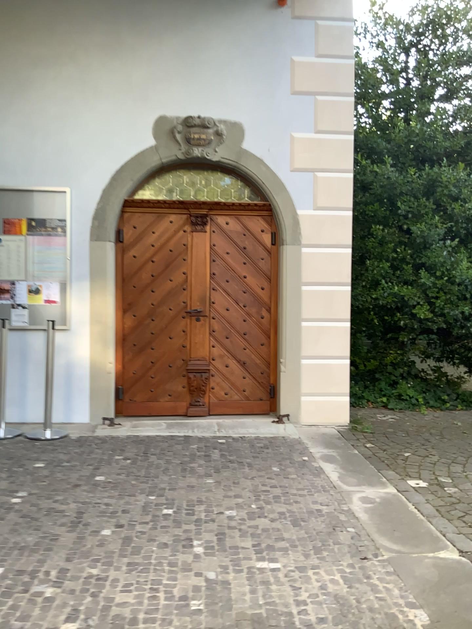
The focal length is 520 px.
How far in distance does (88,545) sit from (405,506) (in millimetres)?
1893

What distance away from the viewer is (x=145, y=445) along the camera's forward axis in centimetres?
430

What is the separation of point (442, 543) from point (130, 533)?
1.65 m

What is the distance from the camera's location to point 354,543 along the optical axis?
108 inches

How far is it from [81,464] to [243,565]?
1738mm

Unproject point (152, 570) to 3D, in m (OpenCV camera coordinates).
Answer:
(-0.38, 1.19, 2.38)

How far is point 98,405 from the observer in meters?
4.89

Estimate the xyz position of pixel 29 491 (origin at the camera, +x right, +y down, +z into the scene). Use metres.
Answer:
(-1.27, 1.14, 3.24)

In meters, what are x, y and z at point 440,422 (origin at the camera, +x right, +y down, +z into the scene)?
(1.89, 1.06, 4.81)

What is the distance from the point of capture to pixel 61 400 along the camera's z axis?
4684mm

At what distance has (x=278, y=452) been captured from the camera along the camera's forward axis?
13.8 ft

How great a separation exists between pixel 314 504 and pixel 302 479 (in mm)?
413

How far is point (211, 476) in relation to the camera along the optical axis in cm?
361

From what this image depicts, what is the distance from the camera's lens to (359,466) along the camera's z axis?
3.92 meters

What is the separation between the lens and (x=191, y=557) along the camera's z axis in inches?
98.4

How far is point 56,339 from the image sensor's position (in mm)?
4660
